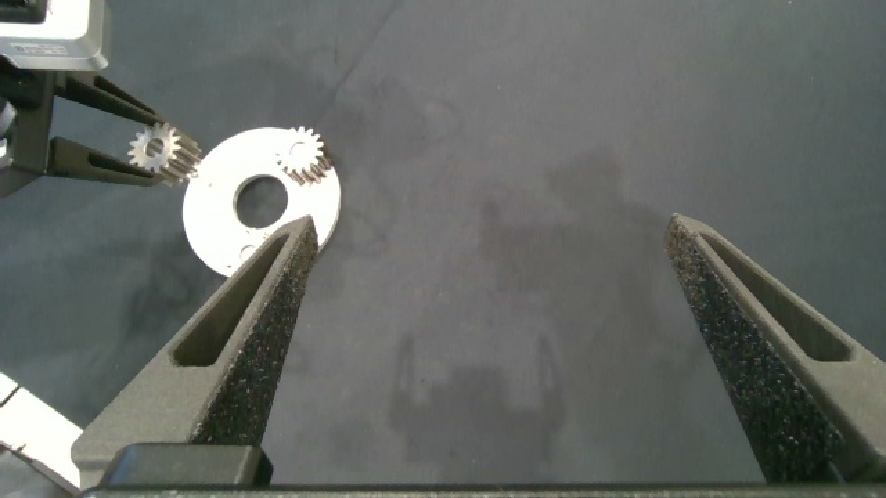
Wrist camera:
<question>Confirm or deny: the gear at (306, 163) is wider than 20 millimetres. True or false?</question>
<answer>true</answer>
